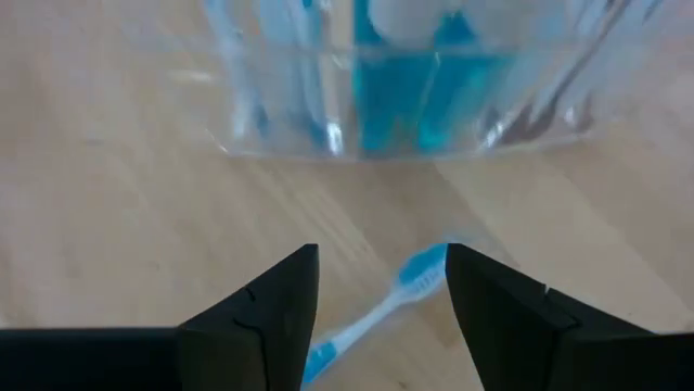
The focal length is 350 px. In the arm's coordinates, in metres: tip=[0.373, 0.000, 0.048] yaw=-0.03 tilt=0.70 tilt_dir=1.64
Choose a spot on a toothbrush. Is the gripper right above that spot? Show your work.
Toothbrush: pixel (418, 282)
Where the gripper would land: (381, 274)
Gap right in the picture ≈ 0.016 m
Gap up in the picture ≈ -0.005 m
Picture right, in the arm's axes = (cos(yaw), sin(yaw)) = (cos(-0.03), sin(-0.03)) = (1.000, -0.030)
Picture up, in the arm's axes = (-sin(yaw), cos(yaw)) = (0.030, 1.000)
Move = gap right × picture right + gap up × picture up = 0.016 × (1.000, -0.030) + (-0.005) × (0.030, 1.000) = (0.016, -0.005) m
New position = tip + move = (0.373, 0.000) + (0.016, -0.005) = (0.389, -0.005) m
Length of the move = √(0.016² + (-0.005)²) = 0.017 m
Lined up (within 0.02 m)? 0.017 < 0.02, so yes
